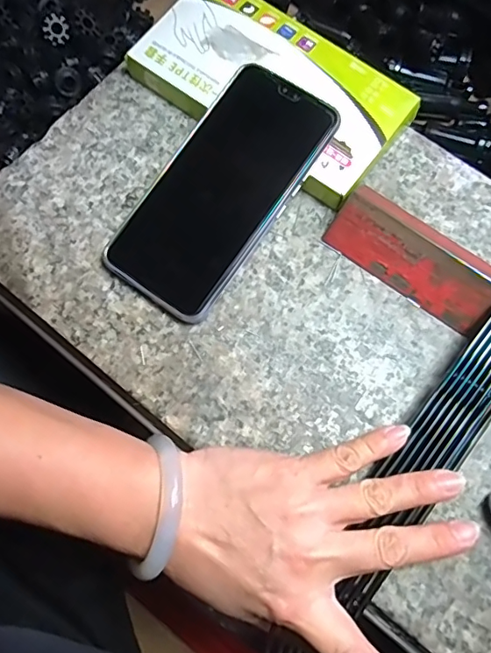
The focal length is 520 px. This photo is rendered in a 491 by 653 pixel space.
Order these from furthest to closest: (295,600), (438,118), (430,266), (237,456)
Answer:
(438,118)
(430,266)
(237,456)
(295,600)

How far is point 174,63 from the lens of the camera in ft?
1.116

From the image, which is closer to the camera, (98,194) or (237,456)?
(237,456)

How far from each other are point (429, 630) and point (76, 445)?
202 millimetres

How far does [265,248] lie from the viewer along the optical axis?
327 millimetres

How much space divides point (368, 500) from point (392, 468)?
0.028 meters

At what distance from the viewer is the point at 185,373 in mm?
303

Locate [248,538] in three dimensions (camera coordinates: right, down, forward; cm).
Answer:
(0.1, 10.1, 24.8)

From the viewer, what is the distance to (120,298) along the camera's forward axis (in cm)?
31.5

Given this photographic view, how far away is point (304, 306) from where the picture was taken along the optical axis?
0.317 metres

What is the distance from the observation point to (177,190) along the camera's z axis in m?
0.316

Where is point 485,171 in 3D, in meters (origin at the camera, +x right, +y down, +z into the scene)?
(0.163, -0.106, 0.352)

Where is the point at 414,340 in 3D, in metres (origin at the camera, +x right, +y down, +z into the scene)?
(0.102, 0.008, 0.313)

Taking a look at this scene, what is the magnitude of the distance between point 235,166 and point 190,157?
1.15 inches

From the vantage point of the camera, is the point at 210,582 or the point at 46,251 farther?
the point at 46,251

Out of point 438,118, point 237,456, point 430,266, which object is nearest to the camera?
point 237,456

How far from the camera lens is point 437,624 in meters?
0.269

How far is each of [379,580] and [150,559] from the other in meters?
0.118

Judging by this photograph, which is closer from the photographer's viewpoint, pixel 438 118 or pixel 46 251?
pixel 46 251

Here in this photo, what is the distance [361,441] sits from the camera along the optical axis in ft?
0.909

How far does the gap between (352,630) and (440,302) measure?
0.603 ft

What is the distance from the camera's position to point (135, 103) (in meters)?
0.356

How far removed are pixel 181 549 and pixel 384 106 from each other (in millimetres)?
288
